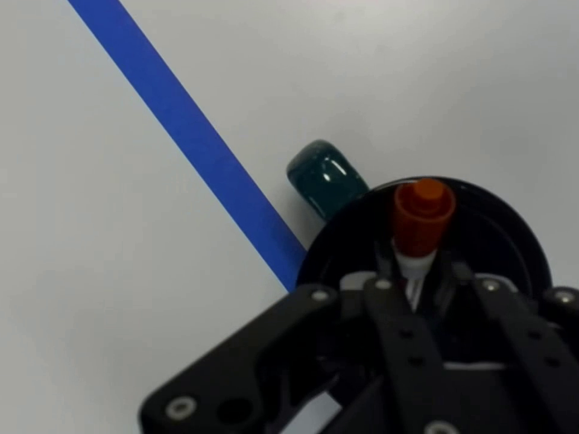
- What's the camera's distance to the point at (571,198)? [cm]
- 25.3 cm or so.
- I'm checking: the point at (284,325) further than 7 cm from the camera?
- Yes.
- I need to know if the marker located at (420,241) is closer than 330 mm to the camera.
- Yes.
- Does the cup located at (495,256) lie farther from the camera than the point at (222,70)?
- No.
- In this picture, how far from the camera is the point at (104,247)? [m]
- 0.281 m or so.
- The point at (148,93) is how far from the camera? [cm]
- I'd say 27.2 cm.
